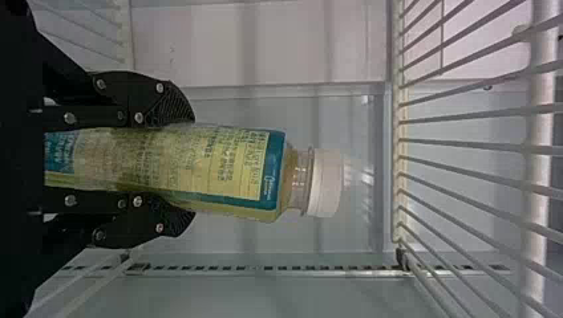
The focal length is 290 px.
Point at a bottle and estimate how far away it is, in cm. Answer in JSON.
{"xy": [222, 168], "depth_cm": 14.5}
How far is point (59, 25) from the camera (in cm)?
29.9
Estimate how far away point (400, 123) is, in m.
0.28
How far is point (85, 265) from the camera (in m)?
0.30
